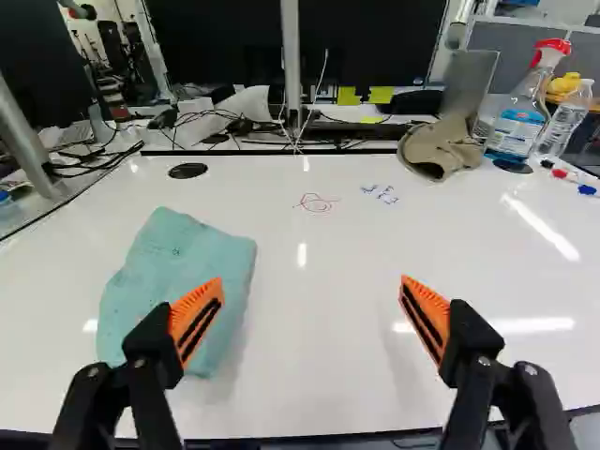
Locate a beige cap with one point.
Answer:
(440, 147)

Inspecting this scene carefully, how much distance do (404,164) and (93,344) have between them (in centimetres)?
65.6

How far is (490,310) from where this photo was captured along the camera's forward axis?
25.8 centimetres

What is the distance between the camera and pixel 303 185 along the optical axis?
1.614 ft

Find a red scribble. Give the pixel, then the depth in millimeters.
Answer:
[315,202], 436 millimeters

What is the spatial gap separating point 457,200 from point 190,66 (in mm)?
782

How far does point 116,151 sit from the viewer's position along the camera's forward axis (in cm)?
74.4

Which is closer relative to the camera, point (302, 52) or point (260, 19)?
point (260, 19)

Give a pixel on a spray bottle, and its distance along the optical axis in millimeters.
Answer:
[519, 117], 529 millimeters

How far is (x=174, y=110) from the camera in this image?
68.8 cm

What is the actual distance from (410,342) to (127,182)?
60.7 cm

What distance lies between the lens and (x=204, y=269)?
0.898 feet

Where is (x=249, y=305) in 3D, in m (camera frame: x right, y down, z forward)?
(-0.069, 0.084, 0.262)

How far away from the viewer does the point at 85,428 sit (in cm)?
7.8

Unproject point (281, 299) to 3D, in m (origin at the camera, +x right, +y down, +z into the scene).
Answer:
(-0.032, 0.080, 0.268)

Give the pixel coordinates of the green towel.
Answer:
(155,272)

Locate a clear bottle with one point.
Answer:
[567, 117]

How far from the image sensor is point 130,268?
0.855 feet

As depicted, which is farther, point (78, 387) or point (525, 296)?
point (525, 296)

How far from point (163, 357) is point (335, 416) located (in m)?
0.147

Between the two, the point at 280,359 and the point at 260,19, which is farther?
the point at 260,19

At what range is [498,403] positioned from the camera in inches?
4.10
